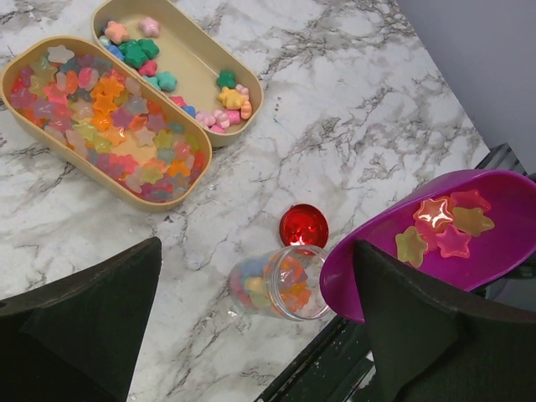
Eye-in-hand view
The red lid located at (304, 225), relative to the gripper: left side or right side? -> right
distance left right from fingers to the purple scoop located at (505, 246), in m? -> right by 0.129 m
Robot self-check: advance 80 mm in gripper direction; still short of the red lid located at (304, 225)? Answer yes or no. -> yes
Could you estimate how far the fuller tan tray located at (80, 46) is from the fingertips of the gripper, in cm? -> around 29.7 cm
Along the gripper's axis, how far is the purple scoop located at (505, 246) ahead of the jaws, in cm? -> around 1.0 cm
